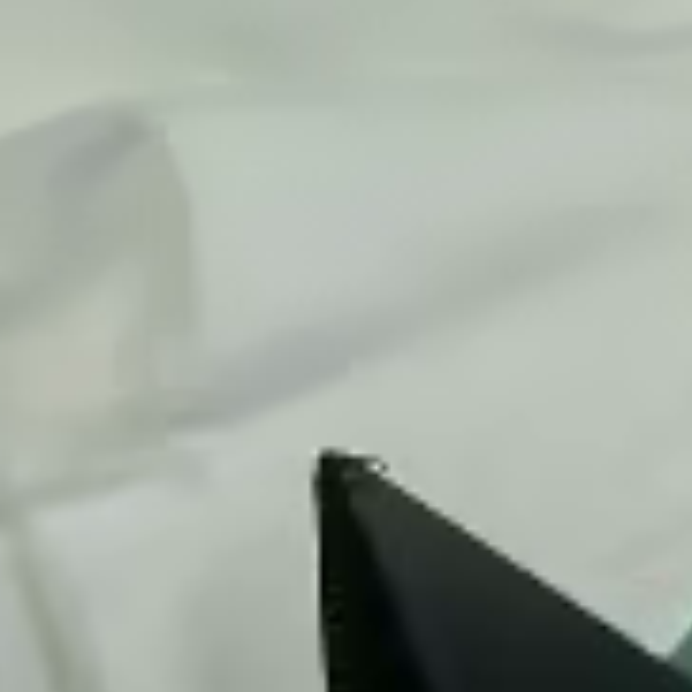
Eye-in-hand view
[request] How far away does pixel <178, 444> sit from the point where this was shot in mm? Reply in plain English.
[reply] Estimated at 289 millimeters.
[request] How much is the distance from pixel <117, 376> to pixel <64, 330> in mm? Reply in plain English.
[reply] They're about 14 millimeters apart.
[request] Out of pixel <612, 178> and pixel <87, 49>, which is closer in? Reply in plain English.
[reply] Pixel <87, 49>, I think.
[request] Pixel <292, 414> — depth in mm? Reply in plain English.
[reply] Its depth is about 306 millimeters.
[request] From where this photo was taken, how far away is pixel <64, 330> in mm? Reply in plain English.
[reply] I'd estimate 264 millimeters.
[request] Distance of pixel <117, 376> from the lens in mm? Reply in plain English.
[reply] Estimated at 274 millimeters.
